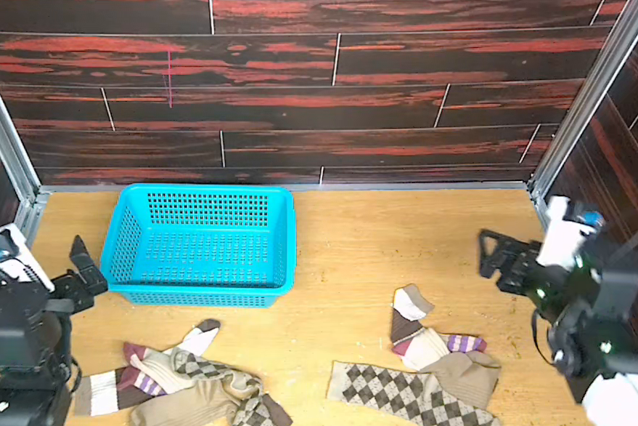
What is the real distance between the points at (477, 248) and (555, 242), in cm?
10.7
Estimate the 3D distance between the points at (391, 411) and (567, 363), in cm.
37.4
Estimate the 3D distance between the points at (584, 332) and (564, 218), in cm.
16.2
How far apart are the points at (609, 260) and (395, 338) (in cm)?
44.7
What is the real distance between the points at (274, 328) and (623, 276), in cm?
57.9
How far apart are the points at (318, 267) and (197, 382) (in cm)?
35.2
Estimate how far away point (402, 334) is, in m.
0.98
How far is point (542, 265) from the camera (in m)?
0.68
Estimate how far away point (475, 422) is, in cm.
87.6
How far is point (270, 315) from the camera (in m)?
1.03
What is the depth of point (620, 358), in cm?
55.3
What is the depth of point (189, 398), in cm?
88.5
